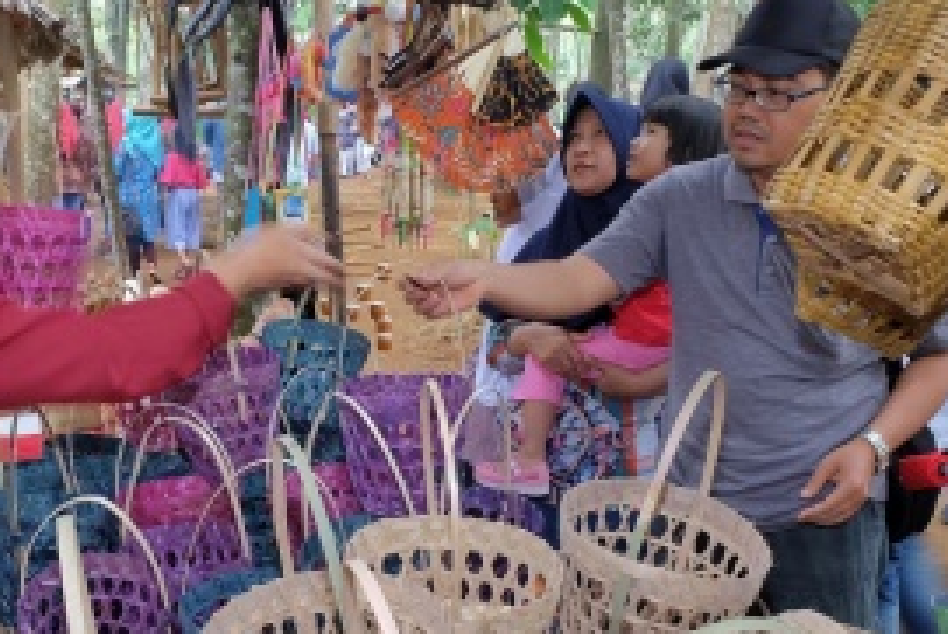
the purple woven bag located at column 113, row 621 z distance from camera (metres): 1.9
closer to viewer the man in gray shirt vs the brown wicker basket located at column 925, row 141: brown wicker basket
